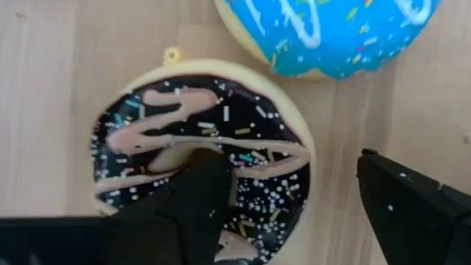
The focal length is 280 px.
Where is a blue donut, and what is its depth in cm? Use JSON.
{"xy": [337, 35], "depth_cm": 8.8}
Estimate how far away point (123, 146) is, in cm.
9.3
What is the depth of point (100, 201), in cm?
9.6
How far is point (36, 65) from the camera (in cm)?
12.4
